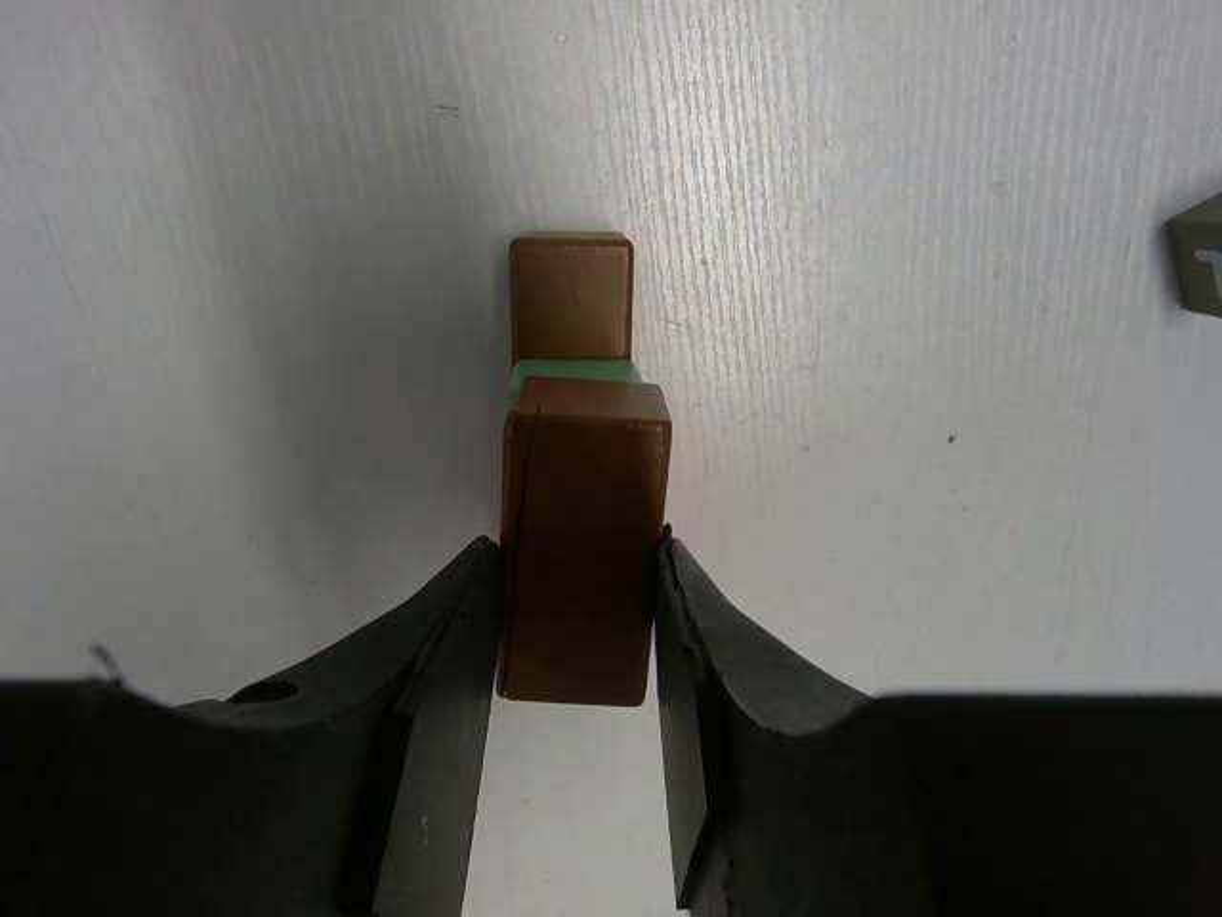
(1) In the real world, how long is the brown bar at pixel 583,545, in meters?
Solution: It's 0.063 meters long.
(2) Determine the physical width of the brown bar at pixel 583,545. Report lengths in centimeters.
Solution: Probably around 2.7 centimeters.
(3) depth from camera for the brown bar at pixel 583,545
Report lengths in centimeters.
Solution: 13.6 centimeters or so.
